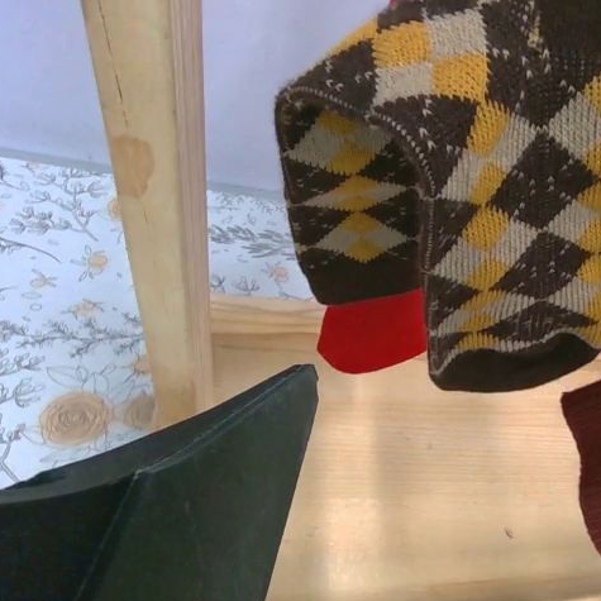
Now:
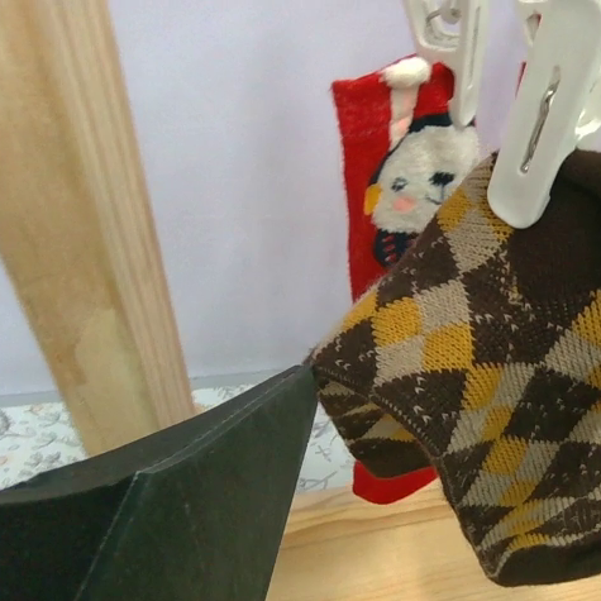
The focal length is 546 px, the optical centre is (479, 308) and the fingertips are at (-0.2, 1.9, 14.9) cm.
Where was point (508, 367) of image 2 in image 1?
[514, 119]
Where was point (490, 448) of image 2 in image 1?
[474, 214]
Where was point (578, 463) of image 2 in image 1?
[549, 259]
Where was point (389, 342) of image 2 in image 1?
[392, 64]
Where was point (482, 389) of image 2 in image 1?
[488, 132]
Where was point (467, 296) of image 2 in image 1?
[485, 28]
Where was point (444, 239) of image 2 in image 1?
out of view
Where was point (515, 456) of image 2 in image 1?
[495, 231]
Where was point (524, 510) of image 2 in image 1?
[486, 300]
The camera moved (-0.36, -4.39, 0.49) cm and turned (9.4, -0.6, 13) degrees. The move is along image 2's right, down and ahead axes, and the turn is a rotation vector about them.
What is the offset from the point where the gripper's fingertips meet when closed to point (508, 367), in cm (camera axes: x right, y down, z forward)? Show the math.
Same point in image 1: (514, 119)
Lens distortion: small
With the camera's turn undone = (514, 119) rotated by (-9.4, 0.6, -13) degrees = (486, 211)
Parallax in y = 211 - 367 = -156 px
Pixels from centre = 211 - 308 = -97 px
Depth = (focal length * move down - pixels from centre * move ahead) / parallax = (546 * (-4.39) - (-97) * 0.49) / (-156) = (-2396.94 - (-47.53)) / (-156) = -2349.41 / (-156) = 15.1 cm
Right of the camera = (x - centre x) * depth / focal length = (508 - 479) * 15.1 / 546 = 0.8 cm
Down from the camera = (y - centre y) * depth / focal length = (367 - 308) * 15.1 / 546 = 1.6 cm
From the fingertips = (right, down, depth) - fingertips = (0.8, 1.6, 15.1) - (-0.2, 1.9, 14.9) = (1.0, -0.3, 0.2) cm
Would closing now pinch that exact spot? yes
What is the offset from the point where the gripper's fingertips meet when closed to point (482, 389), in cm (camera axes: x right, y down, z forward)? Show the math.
Same point in image 1: (488, 132)
Lens distortion: small
With the camera's turn undone = (488, 132) rotated by (-9.4, 0.6, -13) degrees = (465, 228)
Parallax in y = 228 - 389 = -161 px
Pixels from centre = 228 - 308 = -80 px
Depth = (focal length * move down - pixels from centre * move ahead) / parallax = (546 * (-4.39) - (-80) * 0.49) / (-161) = (-2396.94 - (-39.2)) / (-161) = -2357.74 / (-161) = 14.6 cm
Right of the camera = (x - centre x) * depth / focal length = (482 - 479) * 14.6 / 546 = 0.1 cm
Down from the camera = (y - centre y) * depth / focal length = (389 - 308) * 14.6 / 546 = 2.2 cm
From the fingertips = (right, down, depth) - fingertips = (0.1, 2.2, 14.6) - (-0.2, 1.9, 14.9) = (0.3, 0.3, -0.3) cm
Would closing now pinch that exact spot? yes
